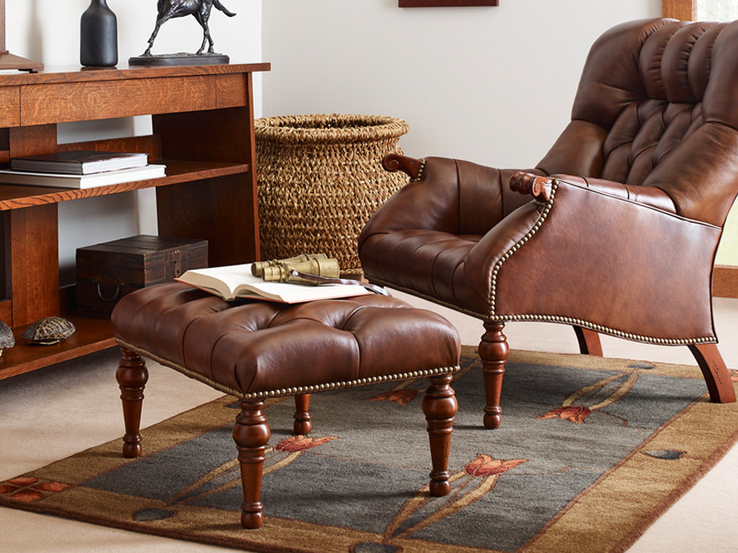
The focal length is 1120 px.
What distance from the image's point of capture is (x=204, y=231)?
12.5 feet

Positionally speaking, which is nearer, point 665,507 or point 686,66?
point 665,507

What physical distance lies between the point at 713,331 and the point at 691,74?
698mm

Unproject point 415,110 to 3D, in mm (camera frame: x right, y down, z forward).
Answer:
(193, -688, 4645)

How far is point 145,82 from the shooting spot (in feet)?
10.5

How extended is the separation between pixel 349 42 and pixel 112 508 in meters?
3.02

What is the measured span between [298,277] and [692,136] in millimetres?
1155

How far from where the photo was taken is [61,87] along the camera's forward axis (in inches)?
114

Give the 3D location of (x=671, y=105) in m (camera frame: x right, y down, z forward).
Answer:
(0.83, -0.47, 3.10)

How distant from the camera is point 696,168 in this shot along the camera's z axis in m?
2.77

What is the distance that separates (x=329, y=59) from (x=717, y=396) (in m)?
2.56

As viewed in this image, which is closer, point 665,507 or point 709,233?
point 665,507

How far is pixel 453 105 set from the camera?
4.56 m

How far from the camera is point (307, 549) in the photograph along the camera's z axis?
1904 mm

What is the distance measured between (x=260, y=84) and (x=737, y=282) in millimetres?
2152

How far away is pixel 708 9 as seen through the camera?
13.5ft

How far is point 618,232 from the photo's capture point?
266 cm

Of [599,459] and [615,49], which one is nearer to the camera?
[599,459]

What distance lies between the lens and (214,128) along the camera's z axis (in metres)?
3.70

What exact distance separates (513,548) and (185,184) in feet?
7.35

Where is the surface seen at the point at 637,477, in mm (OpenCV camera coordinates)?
(540, 405, 2270)

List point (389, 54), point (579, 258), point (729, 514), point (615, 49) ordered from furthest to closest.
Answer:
point (389, 54)
point (615, 49)
point (579, 258)
point (729, 514)

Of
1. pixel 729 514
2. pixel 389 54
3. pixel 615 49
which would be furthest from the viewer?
pixel 389 54
